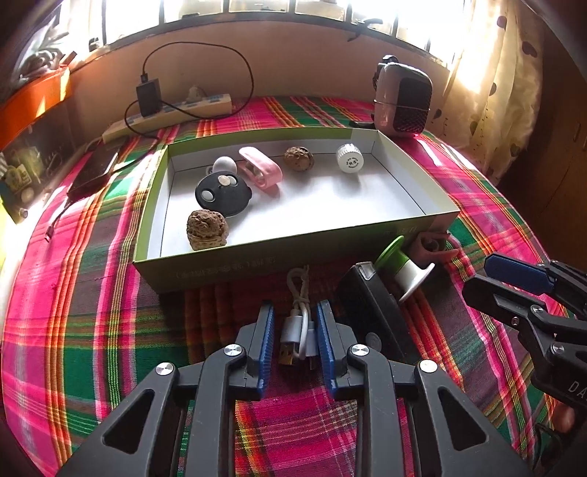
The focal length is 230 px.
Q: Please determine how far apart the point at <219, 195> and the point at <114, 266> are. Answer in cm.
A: My estimate is 10.4 cm.
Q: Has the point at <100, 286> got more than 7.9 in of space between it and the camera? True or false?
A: False.
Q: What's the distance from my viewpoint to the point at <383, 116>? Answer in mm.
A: Around 290 mm.
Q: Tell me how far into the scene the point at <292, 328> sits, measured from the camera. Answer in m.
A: The depth is 0.112 m.
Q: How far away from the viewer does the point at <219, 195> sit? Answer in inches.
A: About 6.4 in.
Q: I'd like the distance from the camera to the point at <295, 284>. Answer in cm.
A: 13.9 cm, roughly.
